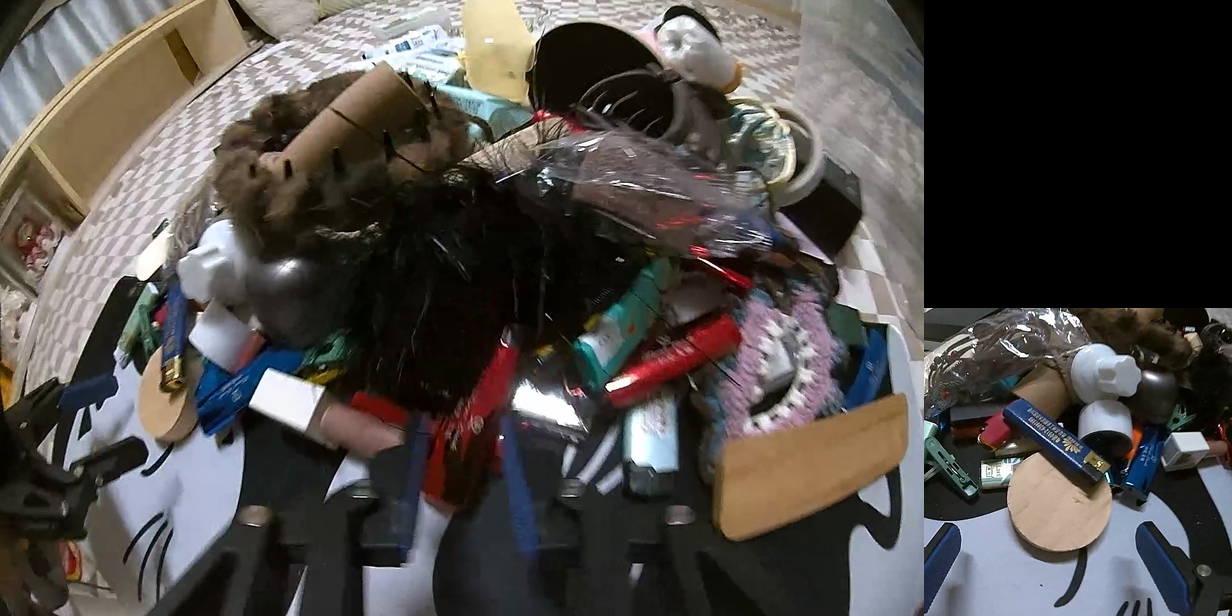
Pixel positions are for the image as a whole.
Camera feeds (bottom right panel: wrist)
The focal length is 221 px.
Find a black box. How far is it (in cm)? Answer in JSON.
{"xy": [952, 321], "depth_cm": 20.1}
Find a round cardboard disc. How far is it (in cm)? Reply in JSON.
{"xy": [1058, 506], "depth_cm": 13.2}
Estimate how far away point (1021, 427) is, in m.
0.147
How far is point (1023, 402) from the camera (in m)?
0.153
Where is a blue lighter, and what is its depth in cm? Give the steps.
Pixel: (1055, 439)
Edges: (1044, 456), (1065, 429)
Apparent size = √((1065 - 1044)² + (456 - 429)²) = 34 px
True size ≈ 2.3 cm
Depth = focal length · true size / apparent size = 221 · 2.3 / 34 = 14.9 cm
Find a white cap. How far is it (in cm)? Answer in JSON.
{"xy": [1105, 374], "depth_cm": 13.7}
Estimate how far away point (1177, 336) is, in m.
0.145
